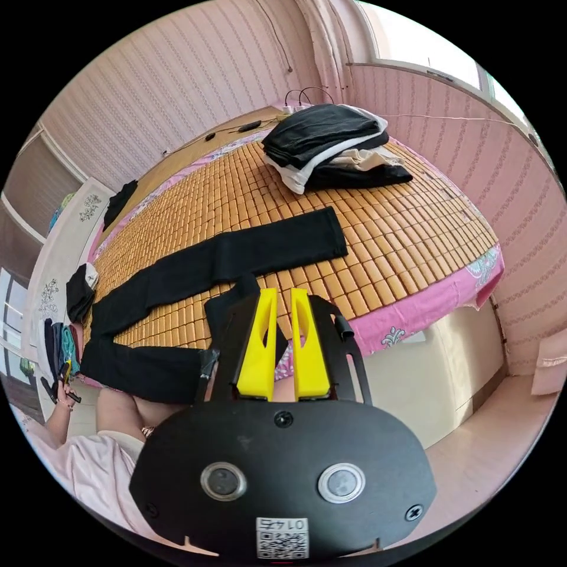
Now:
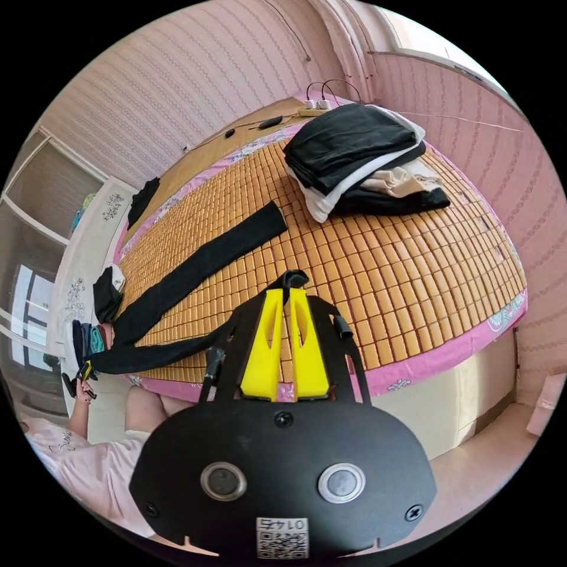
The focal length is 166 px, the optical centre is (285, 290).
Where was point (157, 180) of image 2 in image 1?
[135, 182]
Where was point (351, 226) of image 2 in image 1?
[323, 197]
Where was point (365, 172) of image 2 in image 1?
[334, 150]
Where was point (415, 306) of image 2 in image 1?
[392, 254]
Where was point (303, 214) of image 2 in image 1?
[279, 191]
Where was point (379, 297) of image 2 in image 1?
[356, 249]
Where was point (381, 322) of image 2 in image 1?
[361, 269]
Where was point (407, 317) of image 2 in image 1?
[386, 264]
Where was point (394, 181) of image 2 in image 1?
[359, 157]
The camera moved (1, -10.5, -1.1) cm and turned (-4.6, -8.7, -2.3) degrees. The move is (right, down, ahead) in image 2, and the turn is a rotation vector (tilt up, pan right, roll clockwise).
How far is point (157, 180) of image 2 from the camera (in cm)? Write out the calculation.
Same point in image 1: (135, 182)
Lens distortion: too large to triangulate
Depth by eye ≈ 120.8 cm
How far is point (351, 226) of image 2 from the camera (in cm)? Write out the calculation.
Same point in image 1: (323, 197)
Lens distortion: too large to triangulate
Depth by eye ≈ 32.6 cm
